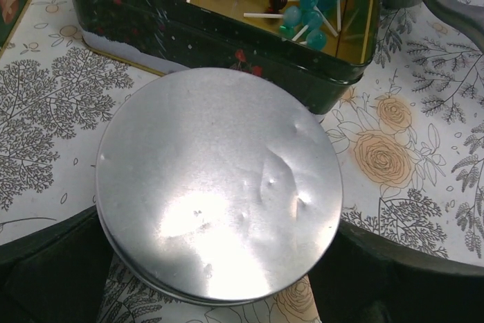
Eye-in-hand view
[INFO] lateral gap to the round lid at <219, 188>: 0.5 cm right
